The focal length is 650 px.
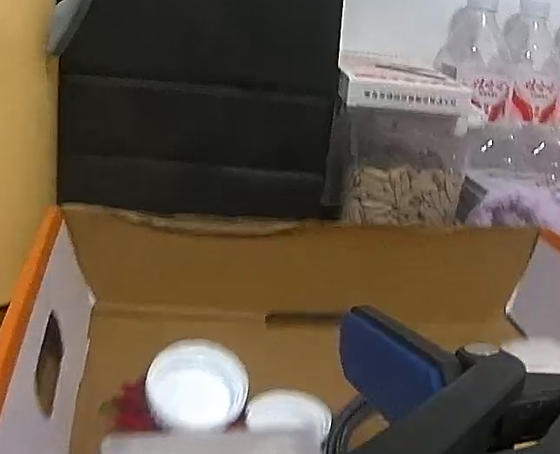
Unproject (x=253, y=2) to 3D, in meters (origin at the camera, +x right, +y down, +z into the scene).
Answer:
(-0.016, -0.166, 0.463)

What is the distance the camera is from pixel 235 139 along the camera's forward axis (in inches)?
19.63

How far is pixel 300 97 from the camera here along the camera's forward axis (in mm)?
490

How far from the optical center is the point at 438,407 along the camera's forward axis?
88 millimetres

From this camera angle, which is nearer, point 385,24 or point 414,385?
point 414,385

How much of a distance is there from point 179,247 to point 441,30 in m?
0.37

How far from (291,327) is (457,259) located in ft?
0.39

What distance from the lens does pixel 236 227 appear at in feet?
1.25

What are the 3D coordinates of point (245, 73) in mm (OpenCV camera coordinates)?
(-25, -115, 482)

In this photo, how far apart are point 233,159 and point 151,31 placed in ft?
0.39

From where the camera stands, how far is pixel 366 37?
0.60 meters

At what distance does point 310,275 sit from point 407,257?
0.06m

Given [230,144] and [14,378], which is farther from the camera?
[230,144]

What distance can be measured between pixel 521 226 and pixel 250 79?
8.94 inches

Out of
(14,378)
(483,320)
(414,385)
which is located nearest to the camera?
(414,385)

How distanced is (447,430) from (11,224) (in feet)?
1.09

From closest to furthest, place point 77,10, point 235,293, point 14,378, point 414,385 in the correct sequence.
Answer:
1. point 414,385
2. point 14,378
3. point 77,10
4. point 235,293

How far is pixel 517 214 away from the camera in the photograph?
0.47 metres

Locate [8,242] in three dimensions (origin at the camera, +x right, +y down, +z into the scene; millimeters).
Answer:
(-160, 11, 362)

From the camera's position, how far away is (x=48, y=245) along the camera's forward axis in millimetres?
314

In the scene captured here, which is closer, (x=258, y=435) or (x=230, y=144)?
(x=258, y=435)

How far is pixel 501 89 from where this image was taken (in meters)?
0.58

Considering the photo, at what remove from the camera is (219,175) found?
0.51 m
